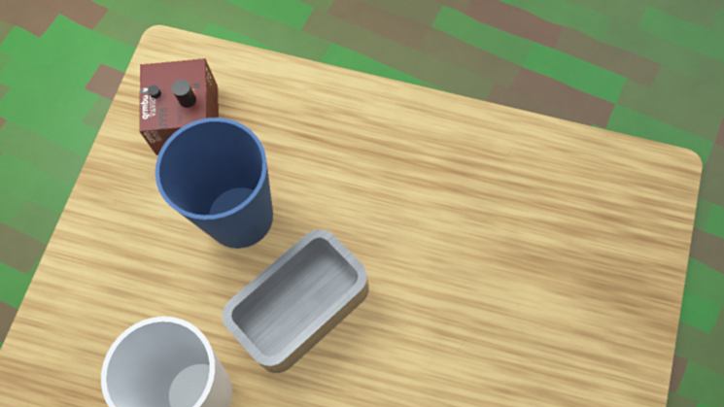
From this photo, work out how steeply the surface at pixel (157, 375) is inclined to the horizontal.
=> 84°
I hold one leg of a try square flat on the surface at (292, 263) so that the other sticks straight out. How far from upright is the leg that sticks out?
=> 88°
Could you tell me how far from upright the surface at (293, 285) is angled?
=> 90°
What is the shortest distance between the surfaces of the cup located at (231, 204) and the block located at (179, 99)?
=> 3.4 cm
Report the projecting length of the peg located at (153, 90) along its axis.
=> 0.6 cm
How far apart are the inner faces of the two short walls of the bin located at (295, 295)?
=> 9.5 cm
